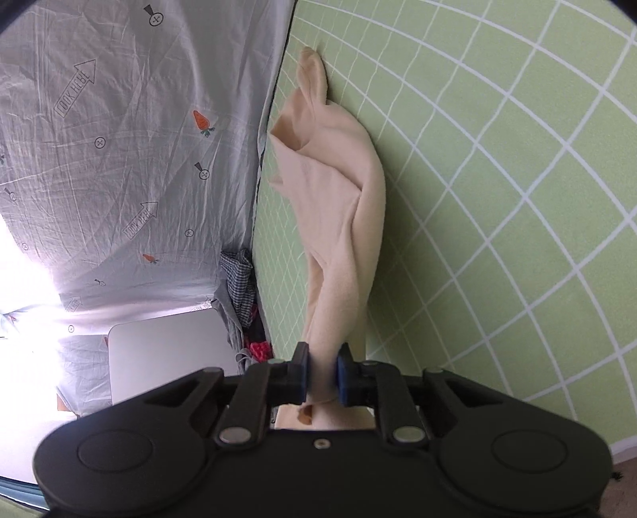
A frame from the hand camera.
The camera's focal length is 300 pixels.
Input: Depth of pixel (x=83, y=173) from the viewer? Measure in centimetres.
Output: 49.0 cm.
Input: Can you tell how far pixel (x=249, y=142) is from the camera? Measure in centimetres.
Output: 61.0 cm.
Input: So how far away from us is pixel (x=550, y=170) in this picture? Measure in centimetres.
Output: 10.8 cm.
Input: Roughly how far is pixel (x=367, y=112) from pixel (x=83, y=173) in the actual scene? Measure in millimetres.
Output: 660 mm.
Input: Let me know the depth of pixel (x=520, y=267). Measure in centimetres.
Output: 13.4 cm.
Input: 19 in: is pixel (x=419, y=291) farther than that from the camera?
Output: No.
